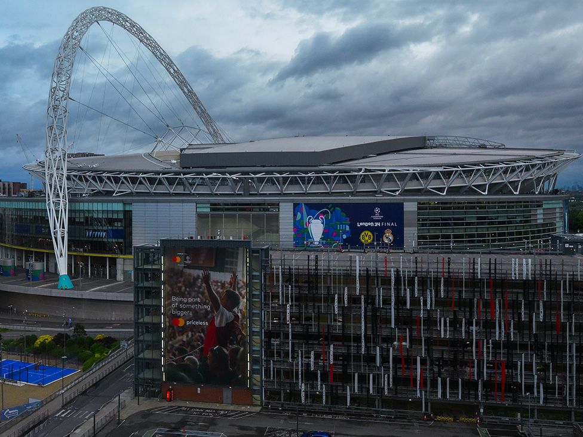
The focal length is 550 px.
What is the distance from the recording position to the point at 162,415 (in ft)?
136

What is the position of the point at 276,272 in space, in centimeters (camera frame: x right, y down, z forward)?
(-118, 425, 4360)

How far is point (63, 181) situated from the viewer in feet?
254

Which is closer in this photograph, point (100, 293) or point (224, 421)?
point (224, 421)

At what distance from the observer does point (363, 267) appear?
141 feet

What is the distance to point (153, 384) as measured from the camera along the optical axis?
45.0m

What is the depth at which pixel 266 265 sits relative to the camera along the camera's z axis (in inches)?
1723

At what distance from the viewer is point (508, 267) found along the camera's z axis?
137 ft

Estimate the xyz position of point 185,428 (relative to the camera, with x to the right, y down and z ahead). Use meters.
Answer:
(-7.35, 14.64, 38.83)

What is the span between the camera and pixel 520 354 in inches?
1553

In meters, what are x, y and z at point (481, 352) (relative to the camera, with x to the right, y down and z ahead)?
(13.88, 9.78, 39.92)

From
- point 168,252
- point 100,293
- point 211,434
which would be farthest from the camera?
point 100,293

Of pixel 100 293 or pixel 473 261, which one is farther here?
pixel 100 293

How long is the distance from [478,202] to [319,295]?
128 ft

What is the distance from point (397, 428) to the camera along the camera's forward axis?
1513 inches

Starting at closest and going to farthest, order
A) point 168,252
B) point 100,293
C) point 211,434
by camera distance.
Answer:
point 211,434 → point 168,252 → point 100,293

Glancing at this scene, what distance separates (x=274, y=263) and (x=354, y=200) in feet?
99.8

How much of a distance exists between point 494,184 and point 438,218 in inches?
463

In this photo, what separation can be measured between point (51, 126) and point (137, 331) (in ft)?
142

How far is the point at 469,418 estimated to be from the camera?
1568 inches

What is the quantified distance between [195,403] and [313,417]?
9.59 metres

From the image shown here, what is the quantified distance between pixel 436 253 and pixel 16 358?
145 ft

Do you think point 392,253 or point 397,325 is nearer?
point 397,325
